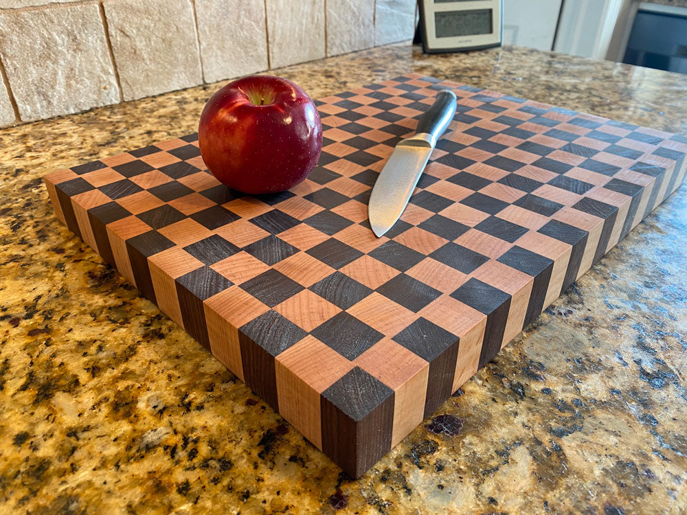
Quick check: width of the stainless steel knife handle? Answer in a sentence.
To grasp the stainless steel knife handle, the gripper must open about 20 millimetres.
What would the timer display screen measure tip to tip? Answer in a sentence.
Measured along its longest side, the timer display screen is about 69 millimetres.
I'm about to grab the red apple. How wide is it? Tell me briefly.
The width of the red apple is 78 millimetres.
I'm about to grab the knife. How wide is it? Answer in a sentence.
The physical width of the knife comes out to 24 millimetres.
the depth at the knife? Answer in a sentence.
The range from the camera to the knife is 548 millimetres.
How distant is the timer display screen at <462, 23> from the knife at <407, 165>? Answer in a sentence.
Measured point to point, the knife at <407, 165> and the timer display screen at <462, 23> are 486 millimetres apart.
